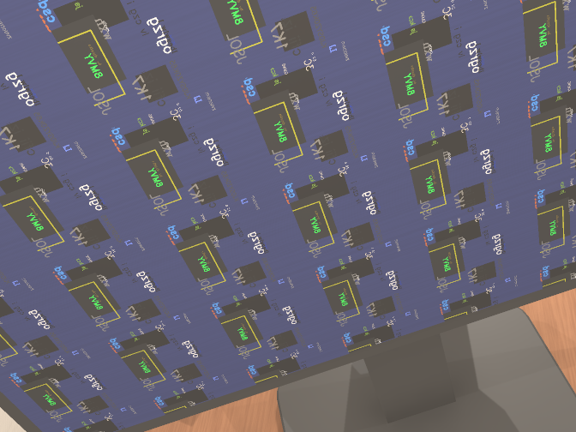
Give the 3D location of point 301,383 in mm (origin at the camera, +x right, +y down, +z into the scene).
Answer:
(11, 143, 582)

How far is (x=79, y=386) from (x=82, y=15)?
0.244m

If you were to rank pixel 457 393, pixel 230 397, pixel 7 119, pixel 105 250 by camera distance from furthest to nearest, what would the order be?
1. pixel 457 393
2. pixel 230 397
3. pixel 105 250
4. pixel 7 119

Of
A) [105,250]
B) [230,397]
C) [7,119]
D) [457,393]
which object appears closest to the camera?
[7,119]

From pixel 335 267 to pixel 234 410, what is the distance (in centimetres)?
25.1

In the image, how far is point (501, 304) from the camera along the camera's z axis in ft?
1.473

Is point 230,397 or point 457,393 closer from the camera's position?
point 230,397

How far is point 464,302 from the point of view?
0.440m

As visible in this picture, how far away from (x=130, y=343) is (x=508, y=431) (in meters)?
0.283

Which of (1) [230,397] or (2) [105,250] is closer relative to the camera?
(2) [105,250]

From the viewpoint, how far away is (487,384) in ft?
1.750

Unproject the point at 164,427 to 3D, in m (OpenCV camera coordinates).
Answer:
(-0.110, 0.188, 0.602)

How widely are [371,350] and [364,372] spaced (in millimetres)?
125

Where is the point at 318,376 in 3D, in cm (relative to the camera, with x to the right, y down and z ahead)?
(2.6, 13.7, 58.2)

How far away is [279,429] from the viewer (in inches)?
22.35

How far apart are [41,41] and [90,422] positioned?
10.66 inches

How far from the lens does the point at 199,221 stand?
1.174 ft

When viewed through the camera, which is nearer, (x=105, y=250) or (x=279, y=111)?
(x=279, y=111)

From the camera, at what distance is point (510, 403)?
51.7 centimetres

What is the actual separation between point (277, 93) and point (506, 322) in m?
0.343

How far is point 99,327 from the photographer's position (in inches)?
15.53

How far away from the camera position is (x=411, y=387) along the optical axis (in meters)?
0.507

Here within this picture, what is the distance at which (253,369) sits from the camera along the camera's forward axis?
17.50 inches
